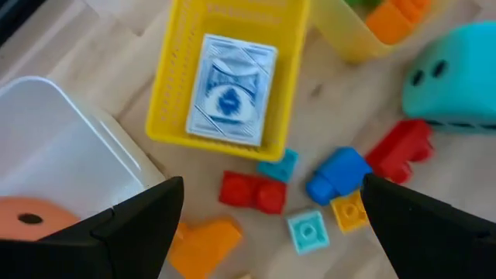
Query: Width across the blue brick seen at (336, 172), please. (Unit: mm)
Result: approx. 38 millimetres
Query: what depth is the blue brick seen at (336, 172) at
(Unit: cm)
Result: approx. 23 centimetres
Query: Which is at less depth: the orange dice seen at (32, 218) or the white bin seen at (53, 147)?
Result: the orange dice
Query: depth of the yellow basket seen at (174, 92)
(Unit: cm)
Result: approx. 23 centimetres
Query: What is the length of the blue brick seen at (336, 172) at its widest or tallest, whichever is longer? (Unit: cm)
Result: approx. 6 centimetres
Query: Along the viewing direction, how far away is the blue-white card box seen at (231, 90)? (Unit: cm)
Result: approx. 22 centimetres
